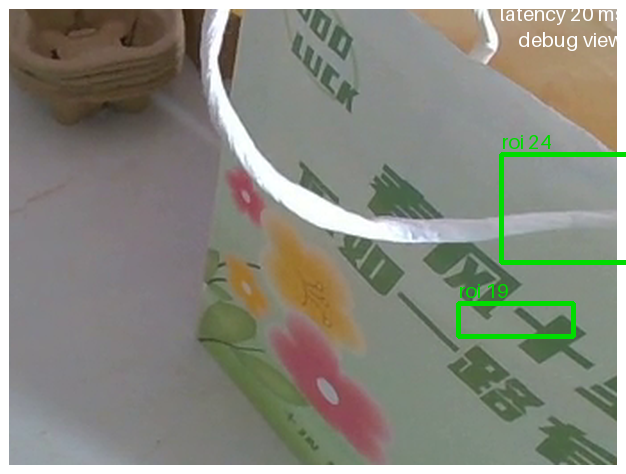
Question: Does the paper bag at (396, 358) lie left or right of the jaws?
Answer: Right.

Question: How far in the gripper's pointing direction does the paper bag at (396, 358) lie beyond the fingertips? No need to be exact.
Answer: About 10 cm.

